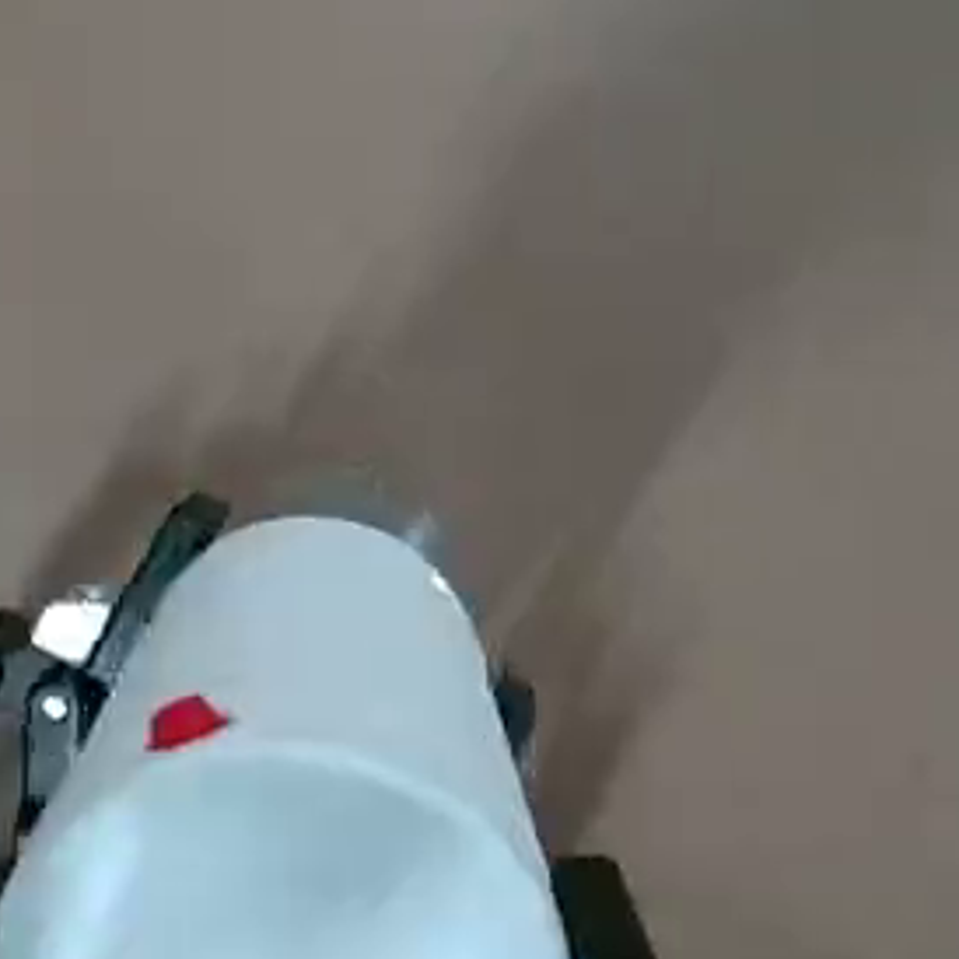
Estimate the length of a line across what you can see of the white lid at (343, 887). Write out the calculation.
Actual span ≈ 5.0 cm
Endpoints: (5, 887), (547, 887)
Span in pixels = 547 - 5 = 542 px
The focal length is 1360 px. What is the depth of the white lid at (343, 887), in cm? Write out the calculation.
Depth = focal length * actual span / span in pixels = 1360 * 5.0 / 542 = 12.5 cm
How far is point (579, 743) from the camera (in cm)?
30.9
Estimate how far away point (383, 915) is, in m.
0.12
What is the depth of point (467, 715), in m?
0.15
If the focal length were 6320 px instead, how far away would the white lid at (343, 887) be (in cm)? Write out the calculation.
Depth = focal length * actual span / span in pixels = 6320 * 5.0 / 542 = 58.3 cm
